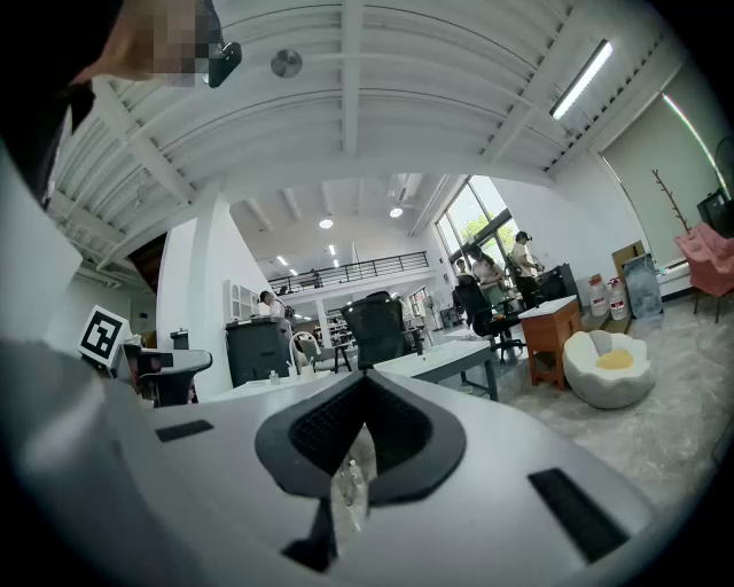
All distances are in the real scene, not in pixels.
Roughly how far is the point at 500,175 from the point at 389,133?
180.2 cm

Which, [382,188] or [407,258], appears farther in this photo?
[407,258]

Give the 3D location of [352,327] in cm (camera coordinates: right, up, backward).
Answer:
(-14.0, -34.0, -151.9)

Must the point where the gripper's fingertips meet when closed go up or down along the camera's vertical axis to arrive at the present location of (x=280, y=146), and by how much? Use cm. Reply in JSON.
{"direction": "up", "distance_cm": 149.0}

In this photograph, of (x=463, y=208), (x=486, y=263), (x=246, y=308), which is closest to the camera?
(x=486, y=263)

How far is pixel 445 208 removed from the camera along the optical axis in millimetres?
5751

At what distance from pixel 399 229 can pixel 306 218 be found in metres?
3.92

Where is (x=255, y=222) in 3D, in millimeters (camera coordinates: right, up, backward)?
(-4434, 2599, -5865)

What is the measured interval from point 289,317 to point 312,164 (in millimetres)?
2357

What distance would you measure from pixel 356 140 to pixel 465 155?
147.4 cm

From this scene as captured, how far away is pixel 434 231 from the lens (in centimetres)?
649.9

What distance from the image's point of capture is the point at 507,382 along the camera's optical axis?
1134 millimetres

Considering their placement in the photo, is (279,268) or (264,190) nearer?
(264,190)

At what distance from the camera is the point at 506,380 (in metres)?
1.18

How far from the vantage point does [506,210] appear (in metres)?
3.42

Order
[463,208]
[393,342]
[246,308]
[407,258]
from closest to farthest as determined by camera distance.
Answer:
[393,342] < [246,308] < [463,208] < [407,258]

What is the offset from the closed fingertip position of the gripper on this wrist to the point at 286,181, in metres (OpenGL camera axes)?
(-0.830, 1.149, -1.401)

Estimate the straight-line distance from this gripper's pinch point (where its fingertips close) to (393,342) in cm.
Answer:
130.0

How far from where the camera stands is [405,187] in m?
4.95

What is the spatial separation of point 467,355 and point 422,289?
21.756 feet

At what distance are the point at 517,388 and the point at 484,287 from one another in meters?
1.48

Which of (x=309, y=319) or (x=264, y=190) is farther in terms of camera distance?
(x=309, y=319)

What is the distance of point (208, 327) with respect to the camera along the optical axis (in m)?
1.06

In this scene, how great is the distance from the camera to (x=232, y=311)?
2.25 meters

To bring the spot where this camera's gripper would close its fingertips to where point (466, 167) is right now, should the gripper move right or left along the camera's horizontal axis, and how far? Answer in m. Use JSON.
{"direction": "right", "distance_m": 1.245}

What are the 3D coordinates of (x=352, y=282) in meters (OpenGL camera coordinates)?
(-0.606, 0.256, -6.661)

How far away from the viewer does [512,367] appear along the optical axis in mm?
1358
